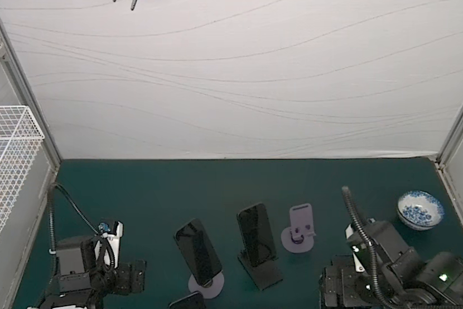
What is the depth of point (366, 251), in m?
0.57
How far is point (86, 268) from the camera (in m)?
0.69
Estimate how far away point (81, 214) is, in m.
0.77
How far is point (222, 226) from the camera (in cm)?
90.9
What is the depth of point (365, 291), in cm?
64.2
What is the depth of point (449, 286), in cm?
49.8
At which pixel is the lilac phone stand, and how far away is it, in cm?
(299, 237), 100.7 cm
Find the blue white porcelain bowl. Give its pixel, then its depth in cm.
(417, 210), 111.0 cm
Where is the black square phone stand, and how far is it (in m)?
(264, 271), 0.993 m
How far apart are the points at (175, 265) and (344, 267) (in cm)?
37.8
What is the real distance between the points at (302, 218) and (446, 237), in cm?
41.2
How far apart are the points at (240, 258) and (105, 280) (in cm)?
37.2
